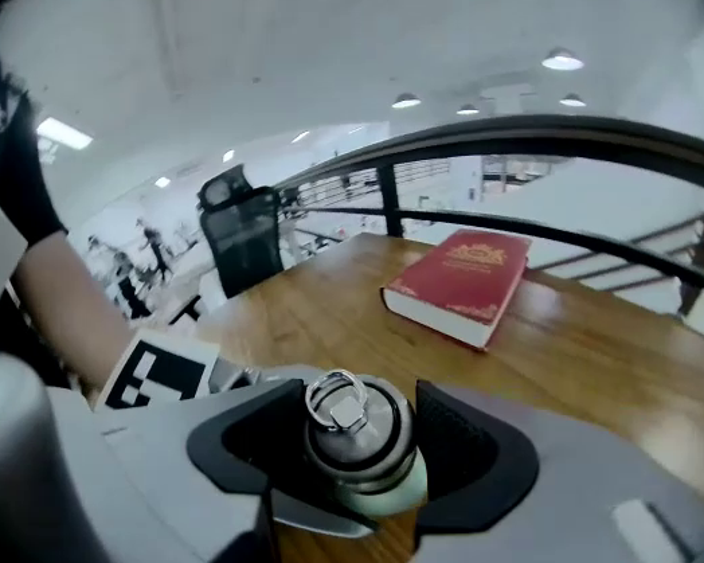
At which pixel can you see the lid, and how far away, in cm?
<354, 422>, 7.1 centimetres
